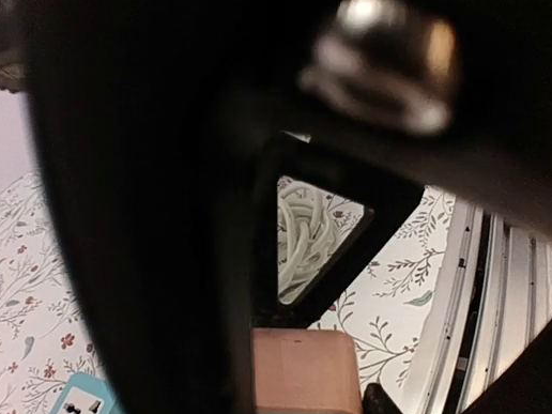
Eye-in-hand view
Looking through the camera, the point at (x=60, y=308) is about 32.0 cm away.
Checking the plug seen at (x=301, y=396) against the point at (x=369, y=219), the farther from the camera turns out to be the point at (x=369, y=219).
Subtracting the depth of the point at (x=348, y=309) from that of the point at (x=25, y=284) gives 7.0 cm.
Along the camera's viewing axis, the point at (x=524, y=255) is 29.2 cm out.
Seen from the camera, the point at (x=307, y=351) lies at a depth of 10.0 cm.
